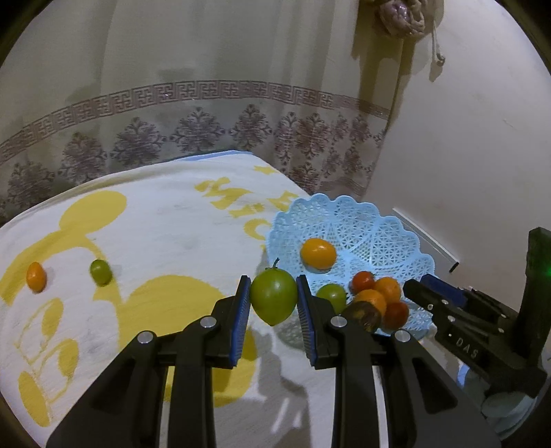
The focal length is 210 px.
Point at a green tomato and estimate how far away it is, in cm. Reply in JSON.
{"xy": [274, 294], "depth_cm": 11.0}
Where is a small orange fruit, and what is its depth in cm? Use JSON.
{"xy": [385, 285], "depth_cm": 20.8}
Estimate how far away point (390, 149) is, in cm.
81.5
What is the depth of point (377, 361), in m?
0.063
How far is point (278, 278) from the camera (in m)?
0.113
